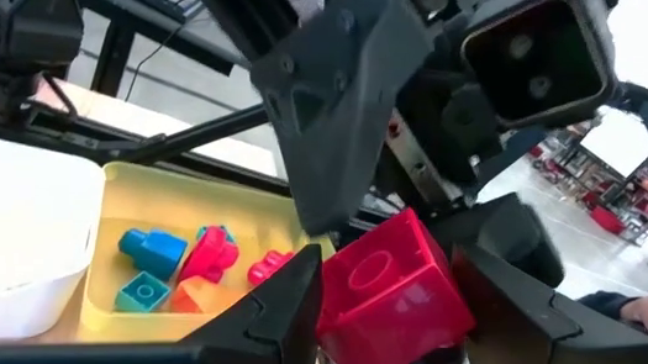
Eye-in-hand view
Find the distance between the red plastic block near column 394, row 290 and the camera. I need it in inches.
approx. 3.3 in

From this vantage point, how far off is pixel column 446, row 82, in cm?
approx. 15.2 cm

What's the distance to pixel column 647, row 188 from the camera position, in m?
approx. 4.224 m

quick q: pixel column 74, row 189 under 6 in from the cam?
no

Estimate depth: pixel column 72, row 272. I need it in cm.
approx. 29.0 cm

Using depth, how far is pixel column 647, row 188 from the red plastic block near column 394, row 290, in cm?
approx. 551.6 cm

